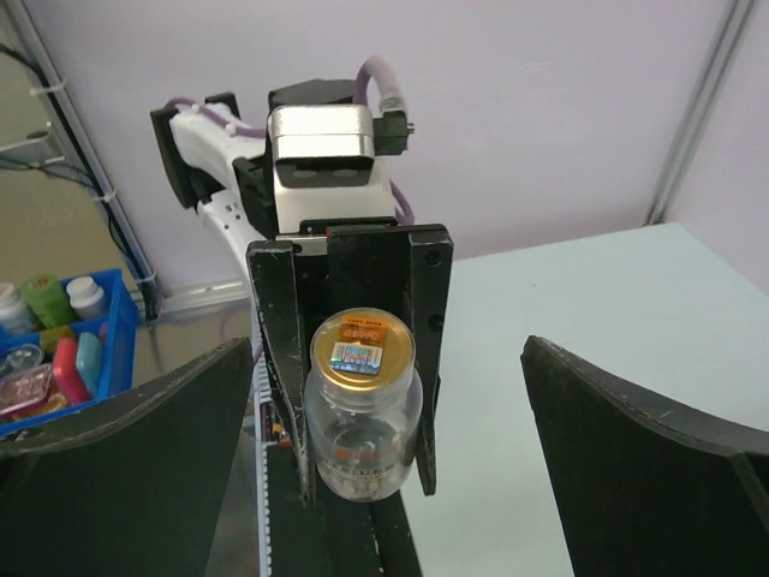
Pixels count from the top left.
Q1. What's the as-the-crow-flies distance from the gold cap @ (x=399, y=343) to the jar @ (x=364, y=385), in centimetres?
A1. Straight line: 2.2 cm.

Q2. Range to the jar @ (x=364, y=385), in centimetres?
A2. Roughly 17.3 cm from the viewpoint.

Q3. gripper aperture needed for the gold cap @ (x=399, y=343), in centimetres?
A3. About 3.9 cm across.

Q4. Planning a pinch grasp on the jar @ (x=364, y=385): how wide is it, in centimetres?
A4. 5.0 cm

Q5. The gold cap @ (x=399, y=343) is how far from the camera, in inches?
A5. Its depth is about 7.2 in.

